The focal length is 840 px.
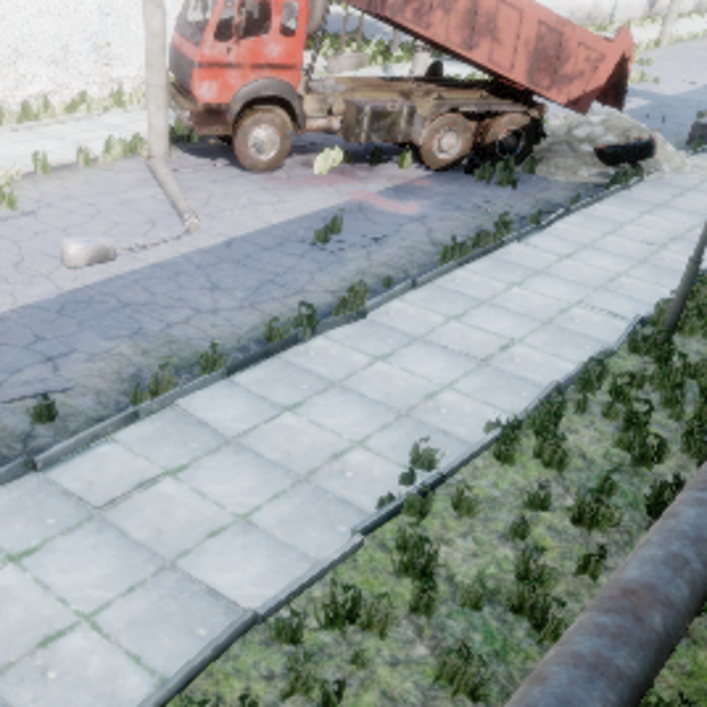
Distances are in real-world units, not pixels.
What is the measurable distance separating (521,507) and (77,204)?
10.8 m

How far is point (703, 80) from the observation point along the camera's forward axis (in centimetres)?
3756

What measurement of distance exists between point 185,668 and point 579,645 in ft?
9.10

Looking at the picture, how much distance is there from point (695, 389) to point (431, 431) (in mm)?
4041

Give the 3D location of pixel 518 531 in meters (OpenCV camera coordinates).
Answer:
(1.53, 1.77, 8.54)

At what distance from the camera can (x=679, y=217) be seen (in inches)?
768

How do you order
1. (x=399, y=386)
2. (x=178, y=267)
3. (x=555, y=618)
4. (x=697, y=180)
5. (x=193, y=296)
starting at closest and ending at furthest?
(x=555, y=618) → (x=399, y=386) → (x=193, y=296) → (x=178, y=267) → (x=697, y=180)

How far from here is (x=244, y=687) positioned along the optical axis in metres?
6.24

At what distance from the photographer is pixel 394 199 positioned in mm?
18532

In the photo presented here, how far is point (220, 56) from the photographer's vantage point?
1764cm

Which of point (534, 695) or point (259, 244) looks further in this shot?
point (259, 244)

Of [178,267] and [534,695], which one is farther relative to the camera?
[178,267]

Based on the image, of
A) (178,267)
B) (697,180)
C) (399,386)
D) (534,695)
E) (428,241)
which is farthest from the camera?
(697,180)

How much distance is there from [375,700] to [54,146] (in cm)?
1673

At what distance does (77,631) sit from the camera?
641 centimetres

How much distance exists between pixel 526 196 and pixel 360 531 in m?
13.0

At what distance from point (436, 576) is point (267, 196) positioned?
1150 centimetres

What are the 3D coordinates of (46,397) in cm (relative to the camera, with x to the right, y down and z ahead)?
(-343, 49, 891)

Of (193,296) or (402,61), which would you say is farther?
(402,61)

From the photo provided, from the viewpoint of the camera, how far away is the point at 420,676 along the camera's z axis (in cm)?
670

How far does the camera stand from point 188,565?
7.34m

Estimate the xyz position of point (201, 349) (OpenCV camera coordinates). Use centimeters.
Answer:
(-209, -3, 1123)

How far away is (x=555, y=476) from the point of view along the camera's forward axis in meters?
9.70
